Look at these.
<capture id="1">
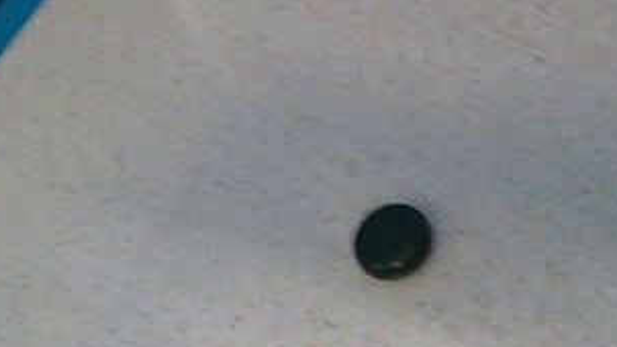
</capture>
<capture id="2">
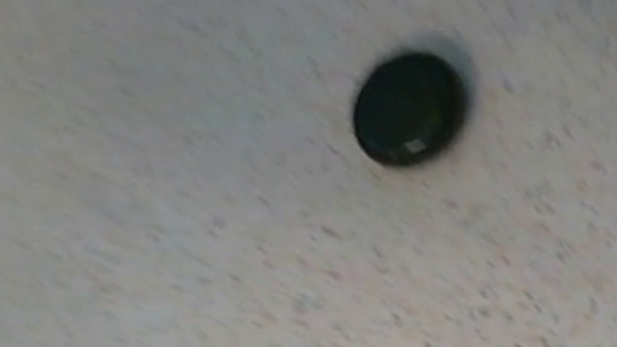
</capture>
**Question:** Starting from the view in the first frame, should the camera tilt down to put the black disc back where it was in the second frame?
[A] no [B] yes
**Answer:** B

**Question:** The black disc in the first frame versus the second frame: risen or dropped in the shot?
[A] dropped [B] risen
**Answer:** A

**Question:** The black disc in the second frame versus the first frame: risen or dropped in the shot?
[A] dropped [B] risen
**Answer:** B

